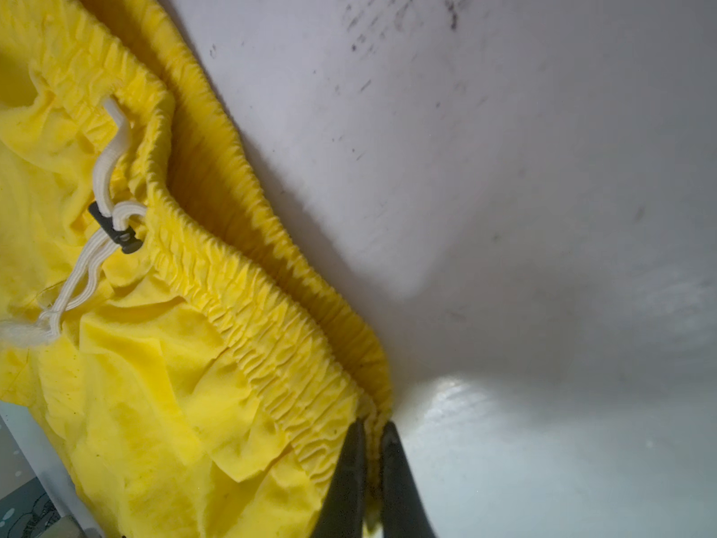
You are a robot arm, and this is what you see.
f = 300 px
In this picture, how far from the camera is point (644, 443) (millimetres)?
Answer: 79 mm
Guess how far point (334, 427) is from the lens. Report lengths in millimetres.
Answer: 112 mm
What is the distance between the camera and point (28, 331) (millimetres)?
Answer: 251 mm
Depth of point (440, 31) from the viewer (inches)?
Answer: 3.0 in
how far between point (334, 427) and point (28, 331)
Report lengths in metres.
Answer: 0.287 m
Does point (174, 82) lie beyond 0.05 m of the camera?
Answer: Yes
